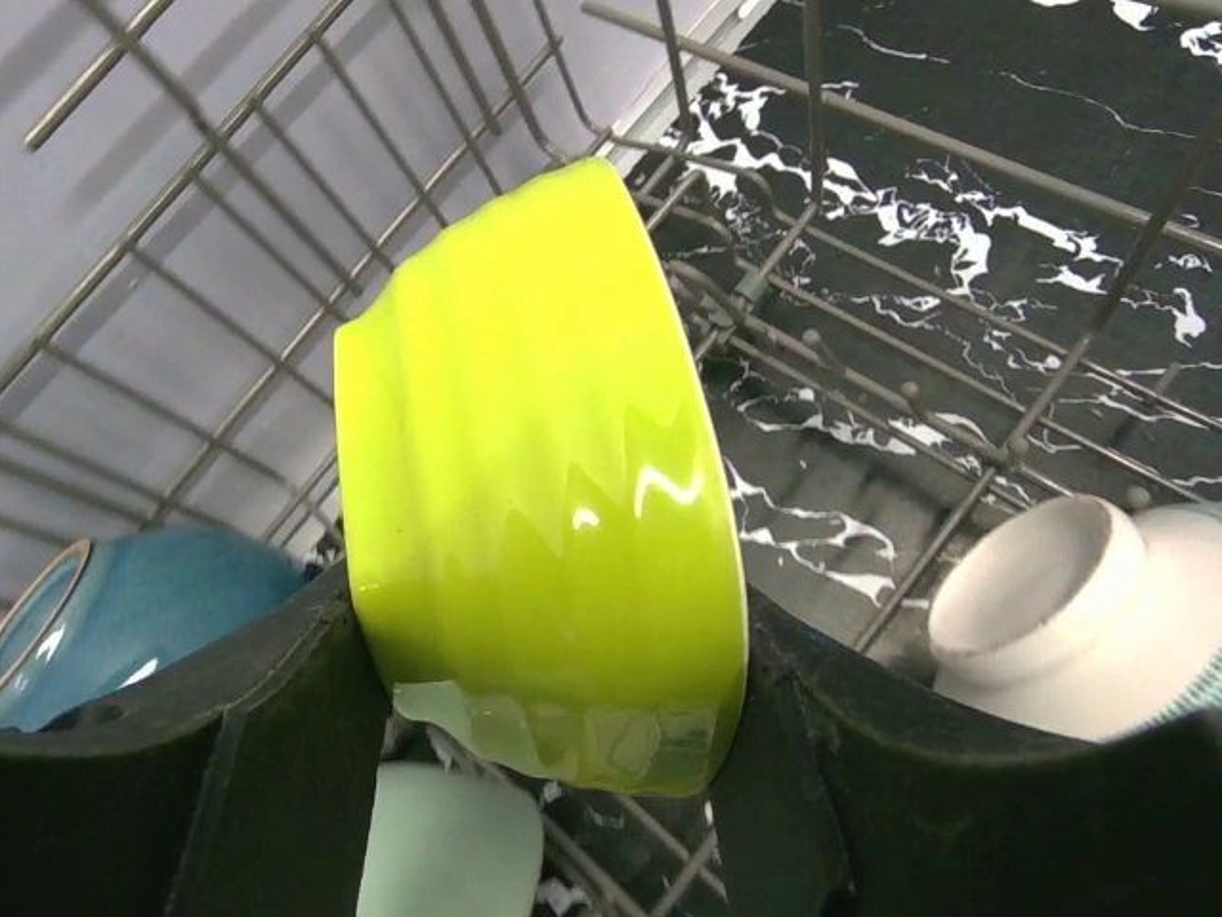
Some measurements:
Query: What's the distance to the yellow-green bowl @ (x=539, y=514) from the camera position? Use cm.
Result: Looks like 9 centimetres.
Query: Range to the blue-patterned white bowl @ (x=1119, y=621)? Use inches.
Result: I'd say 6 inches.
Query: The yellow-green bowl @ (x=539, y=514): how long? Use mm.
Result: 81 millimetres end to end.
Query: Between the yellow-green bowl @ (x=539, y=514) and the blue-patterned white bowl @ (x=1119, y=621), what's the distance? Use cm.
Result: The distance is about 12 centimetres.
